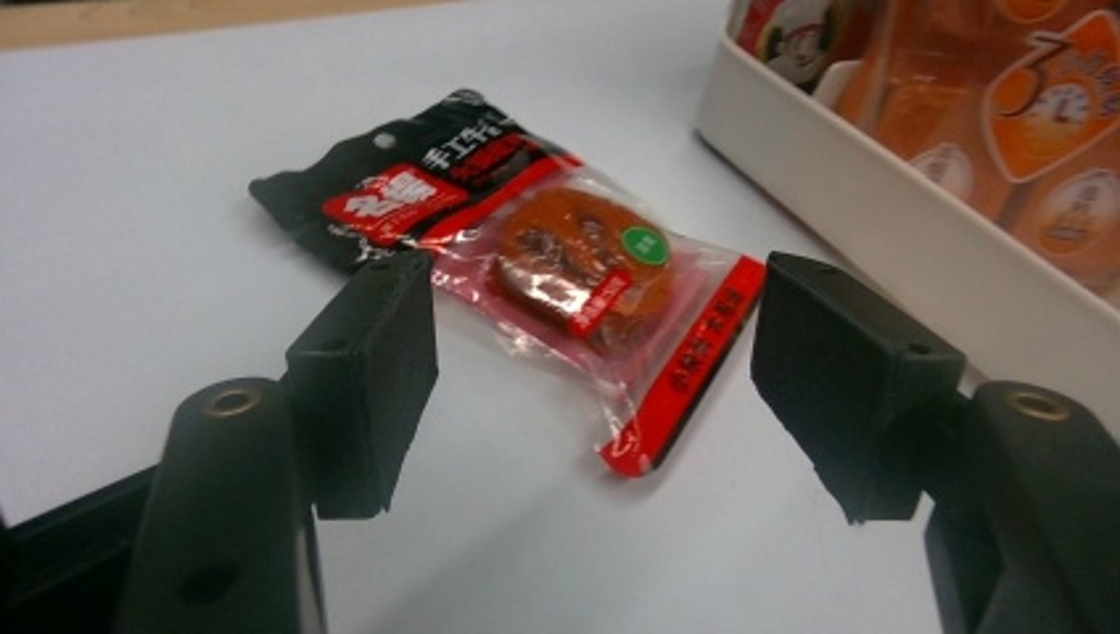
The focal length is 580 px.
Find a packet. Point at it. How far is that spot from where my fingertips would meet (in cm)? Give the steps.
Where the fingertips would meet: at (585, 292), depth ~ 10.8 cm
Packet: at (603, 294), depth ~ 17.7 cm
Ahead = object depth - fingertip depth = 17.7 - 10.8 = 6.9 cm
Right of the fingertips ~ 0.9 cm
Down from the fingertips ~ -0.3 cm
Total distance = sqrt(ahead**2 + right**2 + down**2) = sqrt(6.9**2 + 0.9**2 + (-0.3)**2) = 7.0 cm
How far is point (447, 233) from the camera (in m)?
0.186
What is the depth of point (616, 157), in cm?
26.5
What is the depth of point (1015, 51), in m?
0.205
